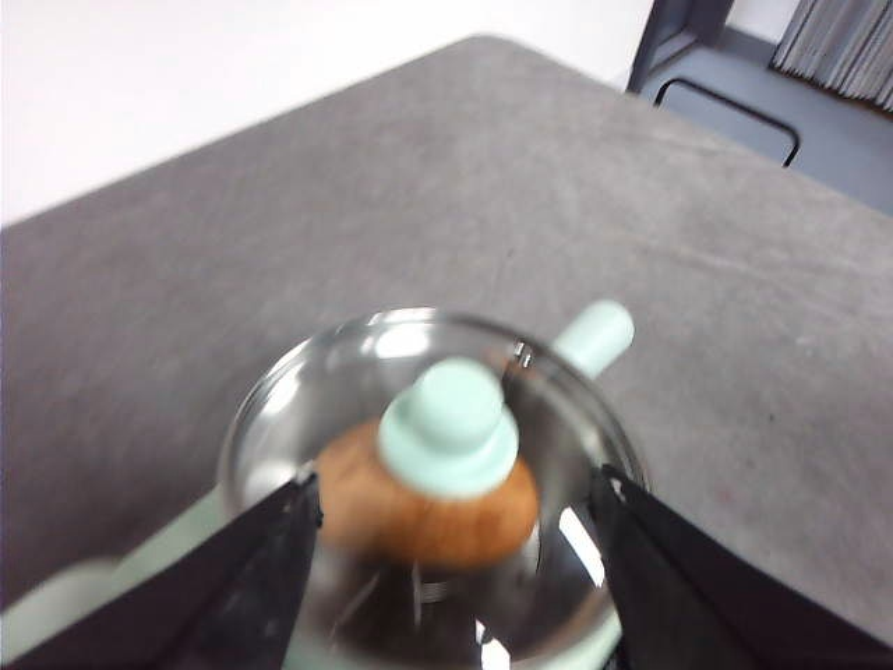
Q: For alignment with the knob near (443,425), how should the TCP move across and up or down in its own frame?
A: 1 centimetre left and 3 centimetres down
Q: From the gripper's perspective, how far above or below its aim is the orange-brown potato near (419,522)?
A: 7 centimetres down
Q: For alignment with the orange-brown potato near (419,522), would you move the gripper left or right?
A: left
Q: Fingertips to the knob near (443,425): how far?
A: ~8 centimetres
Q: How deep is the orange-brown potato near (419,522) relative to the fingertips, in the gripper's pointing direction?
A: ~9 centimetres
